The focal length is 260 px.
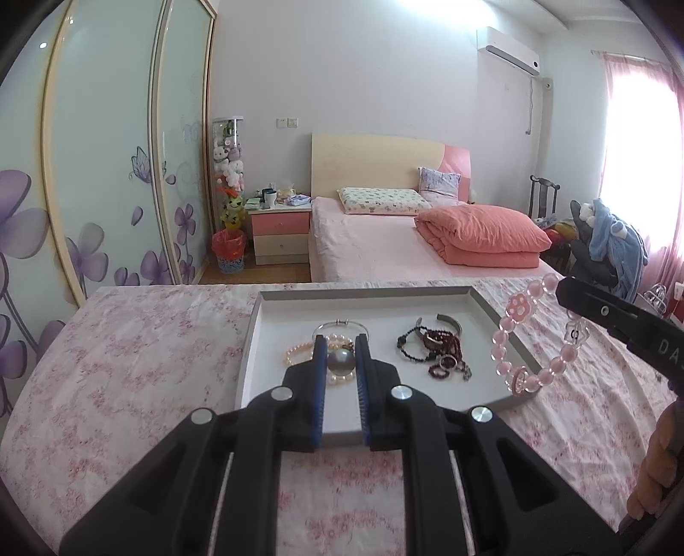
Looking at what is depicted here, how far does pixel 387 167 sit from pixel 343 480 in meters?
2.213

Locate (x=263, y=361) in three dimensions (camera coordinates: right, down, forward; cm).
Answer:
(-8.7, 9.2, 27.8)

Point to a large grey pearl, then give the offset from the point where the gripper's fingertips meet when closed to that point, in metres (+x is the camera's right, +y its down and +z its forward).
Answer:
(341,362), offset (0.000, 0.004, -0.013)

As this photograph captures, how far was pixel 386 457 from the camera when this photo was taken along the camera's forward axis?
188 mm

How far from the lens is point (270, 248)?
1952 millimetres

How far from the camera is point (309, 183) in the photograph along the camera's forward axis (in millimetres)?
2095

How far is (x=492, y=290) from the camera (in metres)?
0.440

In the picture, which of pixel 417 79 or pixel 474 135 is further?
pixel 474 135

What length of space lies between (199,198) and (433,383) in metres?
2.046

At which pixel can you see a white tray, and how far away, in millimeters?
(257, 338), 305 millimeters

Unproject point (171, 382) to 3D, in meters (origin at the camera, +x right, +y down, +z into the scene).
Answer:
(-0.189, 0.116, 0.233)

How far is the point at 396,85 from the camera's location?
69.22 inches

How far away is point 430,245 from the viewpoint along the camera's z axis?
1.403 meters

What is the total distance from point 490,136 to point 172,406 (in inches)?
116.79

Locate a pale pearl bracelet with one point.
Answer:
[294,355]

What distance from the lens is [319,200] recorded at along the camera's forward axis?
6.571 feet

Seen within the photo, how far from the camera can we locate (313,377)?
0.089 meters

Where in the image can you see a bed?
[385,248]

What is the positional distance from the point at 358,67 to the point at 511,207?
220.5cm

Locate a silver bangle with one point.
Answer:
(340,324)

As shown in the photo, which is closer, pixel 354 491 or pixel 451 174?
pixel 354 491

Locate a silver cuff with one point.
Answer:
[450,321]
